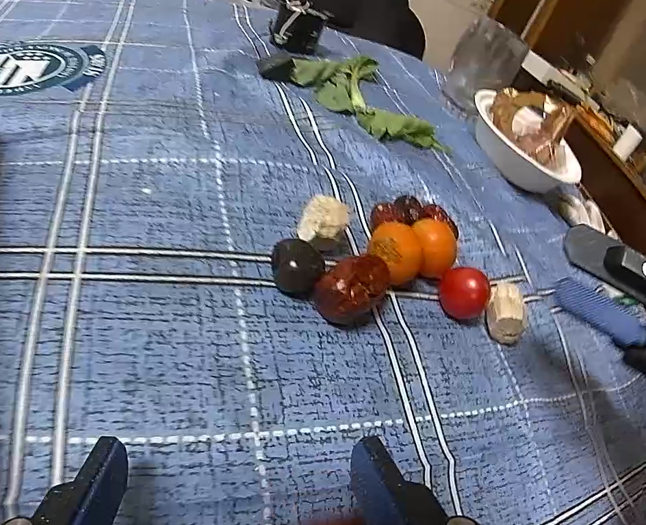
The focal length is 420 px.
**Question:** Estimate the real-world distance between the white bowl seen at <523, 146> and the small black box seen at <298, 27>. Tell me briefly.
**Answer:** Just about 28.1 cm.

**Question:** Does the blue checked tablecloth seen at <174, 317> or the small black box seen at <298, 27> sit farther from the camera? Tell me briefly.
**Answer:** The small black box, by depth.

**Question:** Figure out whether the dark plum seen at <295, 266> or the white bowl seen at <523, 146> is nearer the camera. Answer in a sentence.
**Answer:** It's the dark plum.

**Question:** Depth check: which is nearer the camera, the red tomato seen at <463, 291> or the surface at <272, 107>? Tell me briefly.
**Answer:** The red tomato seen at <463, 291>.

**Question:** For the log: distance between the red tomato seen at <463, 291> and the surface at <464, 20>? Answer in a sentence.
**Answer:** My estimate is 163.0 cm.

